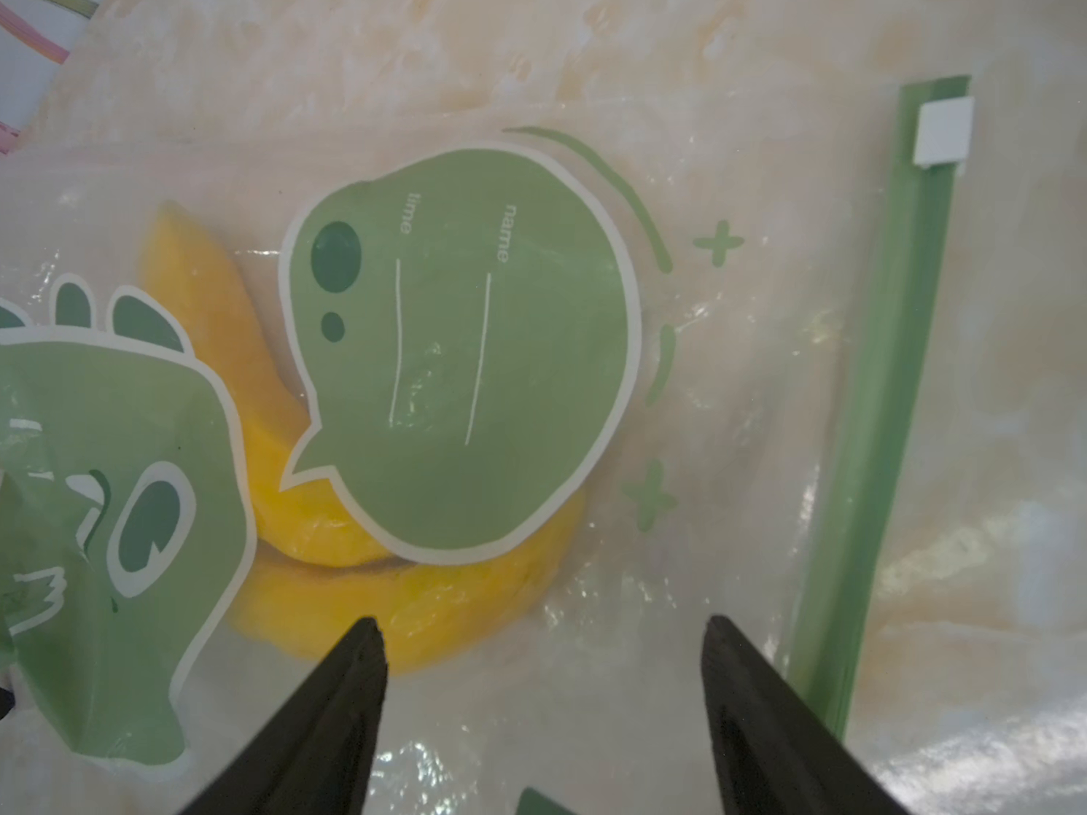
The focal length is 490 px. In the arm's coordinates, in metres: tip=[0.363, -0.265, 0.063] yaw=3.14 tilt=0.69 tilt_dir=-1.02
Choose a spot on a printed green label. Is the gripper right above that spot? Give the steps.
Printed green label: at (461, 294)
Spot straight below the gripper: (616, 573)
Gap right in the image ≈ -0.034 m
Gap up in the image ≈ 0.075 m
Image right, in the arm's axes = (cos(yaw), sin(yaw)) = (cos(3.14), sin(3.14)) = (-1.000, 0.002)
Image up, in the arm's axes = (-sin(yaw), cos(yaw)) = (-0.002, -1.000)
Move = gap right × image right + gap up × image up = -0.034 × (-1.000, 0.002) + 0.075 × (-0.002, -1.000) = (0.034, -0.075) m
New position = tip + move = (0.363, -0.265) + (0.034, -0.075) = (0.397, -0.340) m
Distance to move = √(0.034² + (-0.075)²) = 0.082 m
Lined up (within 0.02 m)? 0.082 ≥ 0.02, so no
